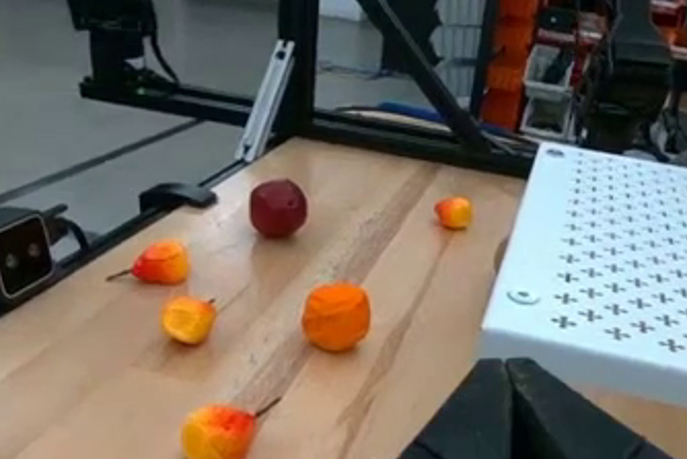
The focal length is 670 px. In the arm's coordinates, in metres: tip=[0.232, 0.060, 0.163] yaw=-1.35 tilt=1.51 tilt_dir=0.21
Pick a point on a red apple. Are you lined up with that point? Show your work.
Red apple: pixel (276, 208)
Spot straight below the gripper: below the image
Offset right in the image ≈ -0.127 m
Offset up in the image ≈ 0.409 m
Image right, in the arm's axes = (cos(yaw), sin(yaw)) = (cos(-1.35), sin(-1.35)) = (0.219, -0.976)
Image up, in the arm's axes = (-sin(yaw), cos(yaw)) = (0.976, 0.219)
Move = offset right * image right + offset up * image up = -0.127 * (0.219, -0.976) + 0.409 * (0.976, 0.219) = (0.371, 0.214) m
New position = tip + move = (0.232, 0.060) + (0.371, 0.214) = (0.603, 0.274) m
Distance to move = sqrt(0.371^2 + 0.214^2) = 0.428 m
Lined up (within 0.02 m)? 0.428 >= 0.02, so no
